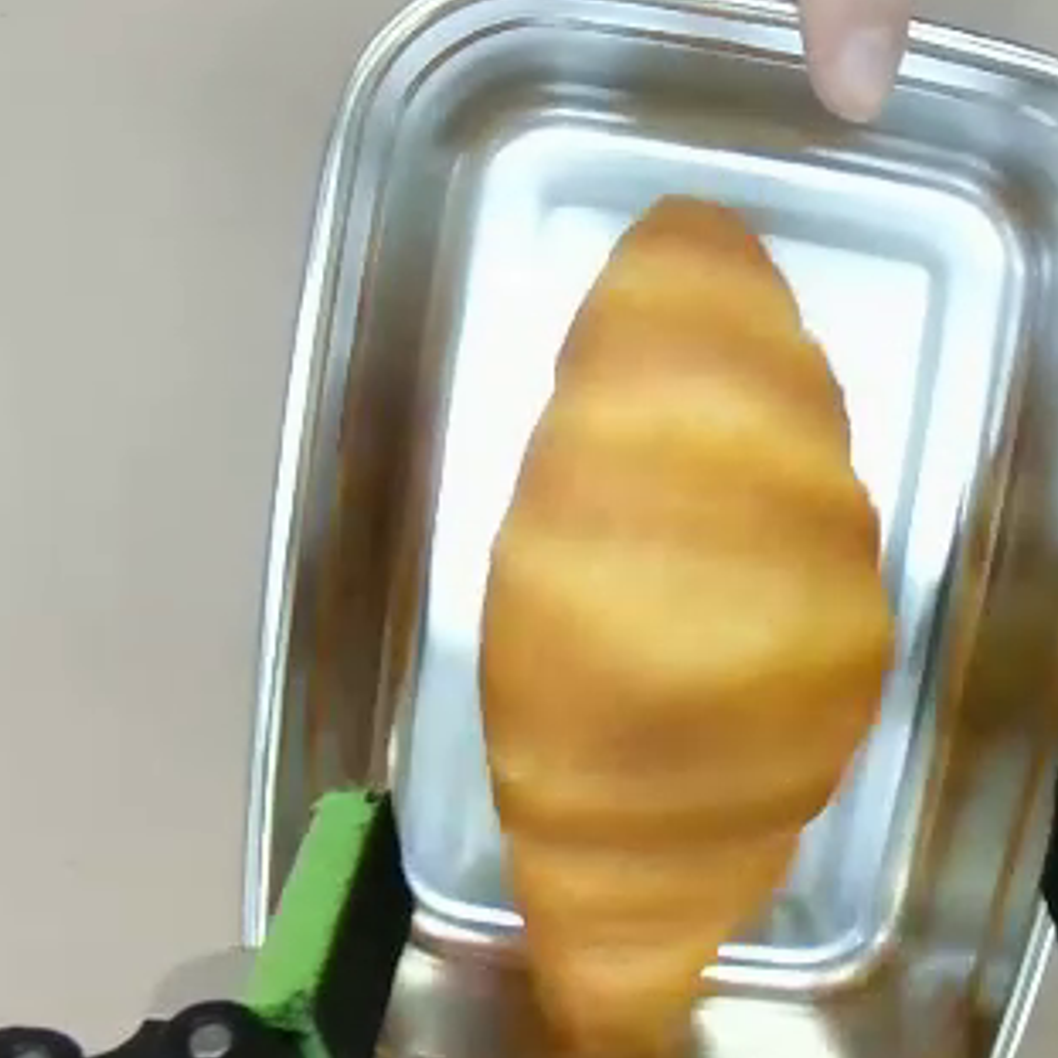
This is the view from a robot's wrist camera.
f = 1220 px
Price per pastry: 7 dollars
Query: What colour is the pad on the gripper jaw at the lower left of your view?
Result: It is bright green and black.
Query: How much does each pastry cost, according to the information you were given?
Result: Each pastry costs 7 dollars.
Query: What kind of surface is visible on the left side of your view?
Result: A plain, light beige-grey surface
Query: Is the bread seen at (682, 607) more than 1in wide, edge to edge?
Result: yes
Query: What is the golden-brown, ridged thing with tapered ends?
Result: A croissant
